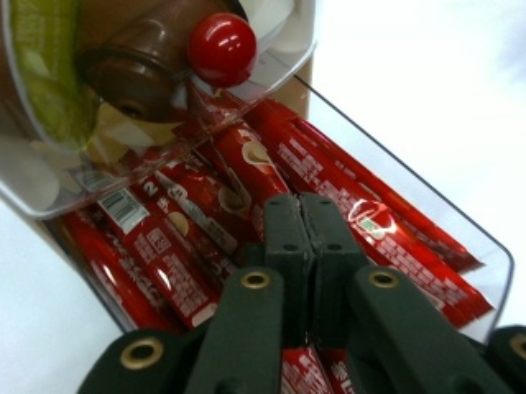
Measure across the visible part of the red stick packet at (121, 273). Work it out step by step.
Real span ~ 1.4 cm
Edge pixels: (105, 286), (135, 263)
Span in the image = sqrt((135 - 105)**2 + (286 - 263)**2) = 38 px
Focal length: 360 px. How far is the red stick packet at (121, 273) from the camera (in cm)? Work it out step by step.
Depth = focal length * real span / span in the image = 360 * 1.4 / 38 = 13.3 cm
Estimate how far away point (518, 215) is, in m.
0.215
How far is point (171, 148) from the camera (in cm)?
11.5
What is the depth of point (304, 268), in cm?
7.9
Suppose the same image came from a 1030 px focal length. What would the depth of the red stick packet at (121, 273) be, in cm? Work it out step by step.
Depth = focal length * real span / span in the image = 1030 * 1.4 / 38 = 37.9 cm
